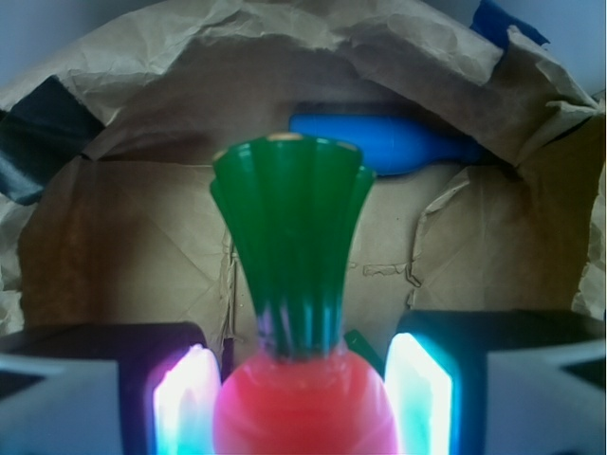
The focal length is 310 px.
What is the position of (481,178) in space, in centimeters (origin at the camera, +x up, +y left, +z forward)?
(3.2, -11.6, 18.3)

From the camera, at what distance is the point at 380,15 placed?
0.10m

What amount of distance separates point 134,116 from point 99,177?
52 mm

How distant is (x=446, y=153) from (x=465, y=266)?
0.07 m

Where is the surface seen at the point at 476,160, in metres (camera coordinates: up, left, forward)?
(0.041, -0.109, 0.176)

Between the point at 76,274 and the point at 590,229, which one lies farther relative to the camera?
the point at 76,274

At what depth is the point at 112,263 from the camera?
0.19m

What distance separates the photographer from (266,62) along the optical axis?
0.15 m

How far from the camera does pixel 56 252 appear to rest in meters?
0.17

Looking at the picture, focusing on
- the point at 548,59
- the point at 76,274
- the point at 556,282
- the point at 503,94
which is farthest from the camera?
the point at 76,274

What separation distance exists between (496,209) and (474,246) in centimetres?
2.5

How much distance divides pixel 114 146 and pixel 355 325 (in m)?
0.18

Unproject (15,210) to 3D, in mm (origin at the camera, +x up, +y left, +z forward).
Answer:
(6, 83, 89)

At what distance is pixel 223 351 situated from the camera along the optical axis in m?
0.18

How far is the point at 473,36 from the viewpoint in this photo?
0.09 m

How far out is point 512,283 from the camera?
0.18m

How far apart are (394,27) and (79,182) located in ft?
0.60

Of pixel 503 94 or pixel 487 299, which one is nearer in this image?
pixel 503 94

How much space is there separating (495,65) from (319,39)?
0.196 feet

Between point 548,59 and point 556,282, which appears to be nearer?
point 548,59

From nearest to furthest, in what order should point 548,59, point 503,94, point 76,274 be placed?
point 548,59
point 503,94
point 76,274

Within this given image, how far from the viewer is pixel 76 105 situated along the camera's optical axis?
0.311 ft

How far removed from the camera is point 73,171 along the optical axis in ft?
0.53
